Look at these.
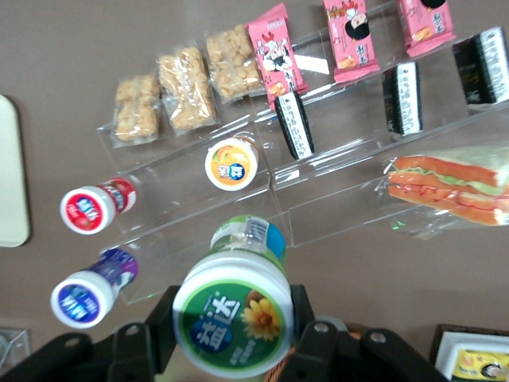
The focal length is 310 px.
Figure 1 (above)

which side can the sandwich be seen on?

Right.

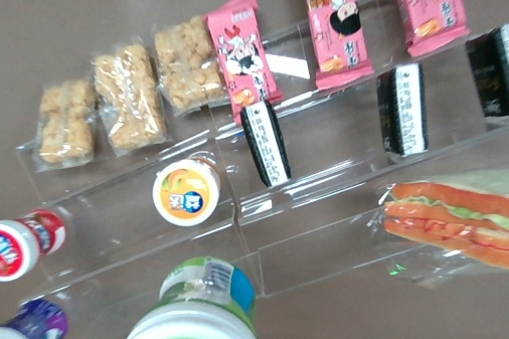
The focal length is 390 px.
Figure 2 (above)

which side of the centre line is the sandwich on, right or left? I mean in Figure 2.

Right.

